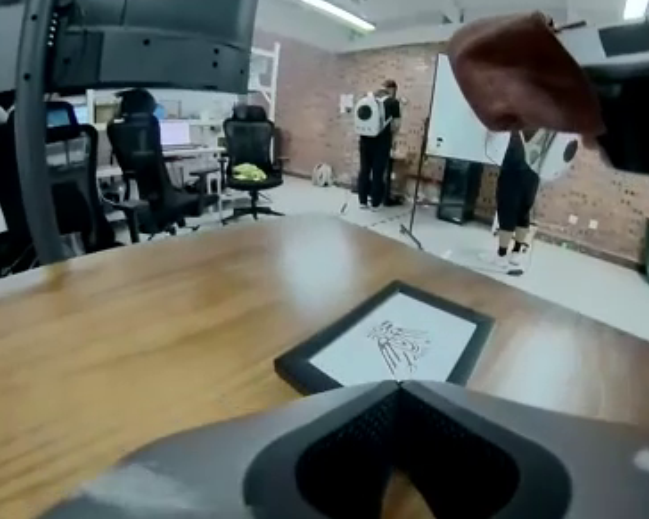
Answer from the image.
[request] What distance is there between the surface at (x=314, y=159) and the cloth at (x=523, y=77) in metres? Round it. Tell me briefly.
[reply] 5.0 m or so.
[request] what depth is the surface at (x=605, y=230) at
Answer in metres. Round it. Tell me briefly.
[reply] Depth: 2.0 m.
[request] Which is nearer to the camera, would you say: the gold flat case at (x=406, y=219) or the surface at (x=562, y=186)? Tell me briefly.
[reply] I can't find the gold flat case in this picture.
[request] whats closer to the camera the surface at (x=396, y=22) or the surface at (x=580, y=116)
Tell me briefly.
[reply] Going with the surface at (x=580, y=116).
